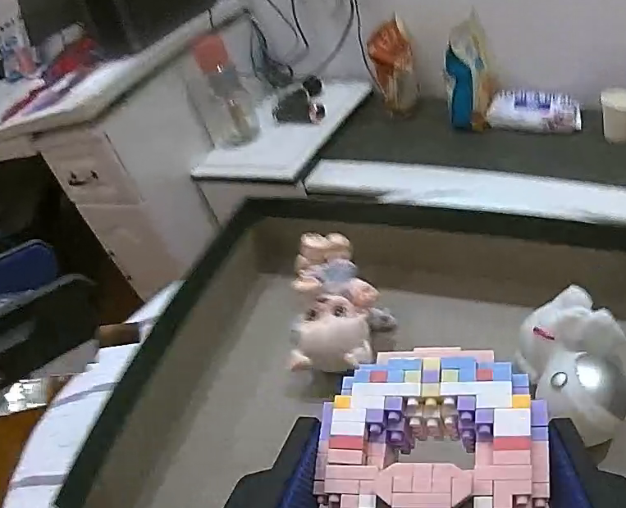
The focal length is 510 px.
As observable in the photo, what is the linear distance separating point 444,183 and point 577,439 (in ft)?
2.759

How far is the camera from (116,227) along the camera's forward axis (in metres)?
1.173

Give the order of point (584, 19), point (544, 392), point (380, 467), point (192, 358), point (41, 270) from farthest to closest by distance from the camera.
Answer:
point (584, 19) > point (192, 358) > point (544, 392) > point (41, 270) > point (380, 467)

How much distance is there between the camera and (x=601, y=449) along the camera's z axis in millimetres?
199

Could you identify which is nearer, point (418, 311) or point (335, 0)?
point (418, 311)

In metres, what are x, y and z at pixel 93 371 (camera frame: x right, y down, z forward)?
(-0.173, 0.084, 0.358)

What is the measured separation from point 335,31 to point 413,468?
120.6cm

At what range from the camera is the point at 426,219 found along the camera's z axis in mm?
289

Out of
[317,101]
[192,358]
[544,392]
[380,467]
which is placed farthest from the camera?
[317,101]

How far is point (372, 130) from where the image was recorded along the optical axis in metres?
1.101

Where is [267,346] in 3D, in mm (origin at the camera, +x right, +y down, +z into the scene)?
(-30, 58, 318)

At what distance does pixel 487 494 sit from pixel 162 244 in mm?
1131

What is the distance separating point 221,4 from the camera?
1147mm

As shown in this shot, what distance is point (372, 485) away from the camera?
9.3 centimetres

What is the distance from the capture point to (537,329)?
21.3 cm

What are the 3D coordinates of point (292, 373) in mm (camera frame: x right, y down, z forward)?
(-13, 70, 296)

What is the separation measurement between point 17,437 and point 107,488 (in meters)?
1.483

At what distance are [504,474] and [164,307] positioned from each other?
0.242 metres

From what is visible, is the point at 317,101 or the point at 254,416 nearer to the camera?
the point at 254,416

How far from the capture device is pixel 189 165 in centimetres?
115.7

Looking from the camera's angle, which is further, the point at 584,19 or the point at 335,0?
the point at 335,0

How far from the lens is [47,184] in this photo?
1.612m

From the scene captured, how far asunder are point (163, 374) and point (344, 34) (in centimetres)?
105.1
